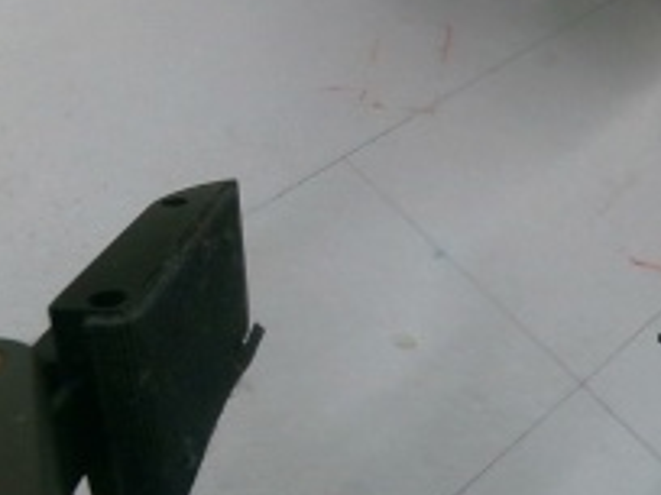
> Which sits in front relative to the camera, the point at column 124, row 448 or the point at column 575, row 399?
The point at column 124, row 448
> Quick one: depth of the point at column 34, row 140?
Around 21.3 cm
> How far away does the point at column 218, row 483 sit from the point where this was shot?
Around 15.1 cm
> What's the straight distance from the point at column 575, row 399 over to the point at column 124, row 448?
Around 11.1 cm
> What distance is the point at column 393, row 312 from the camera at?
Around 17.4 cm
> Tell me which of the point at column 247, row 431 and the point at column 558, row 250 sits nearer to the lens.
The point at column 247, row 431
